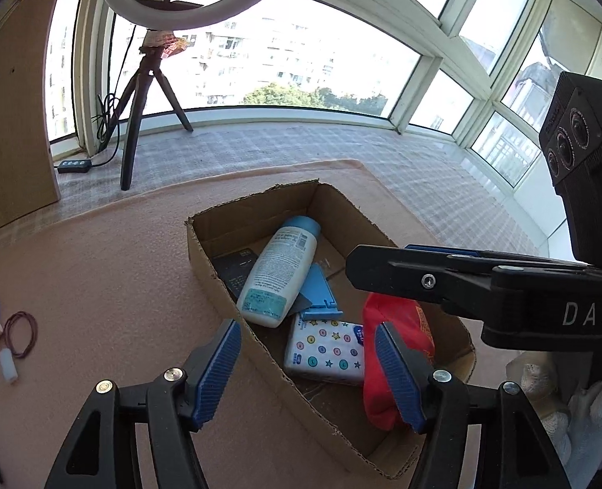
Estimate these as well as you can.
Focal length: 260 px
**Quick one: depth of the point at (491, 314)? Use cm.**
Roughly 5.0 centimetres.

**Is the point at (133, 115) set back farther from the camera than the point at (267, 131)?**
No.

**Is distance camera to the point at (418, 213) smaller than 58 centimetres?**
Yes.

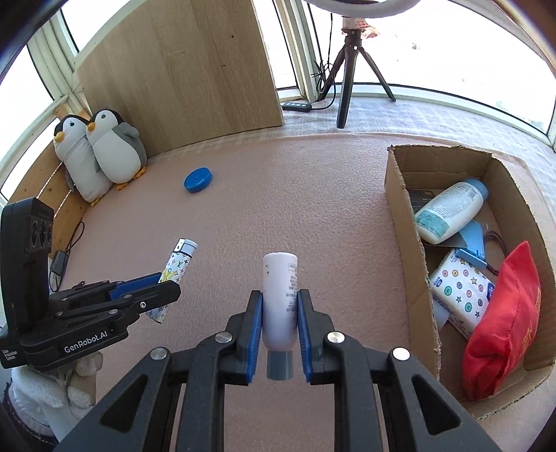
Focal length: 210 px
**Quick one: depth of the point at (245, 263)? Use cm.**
Roughly 23.6 centimetres.

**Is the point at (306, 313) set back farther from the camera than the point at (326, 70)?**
No.

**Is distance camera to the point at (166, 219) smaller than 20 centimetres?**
No.

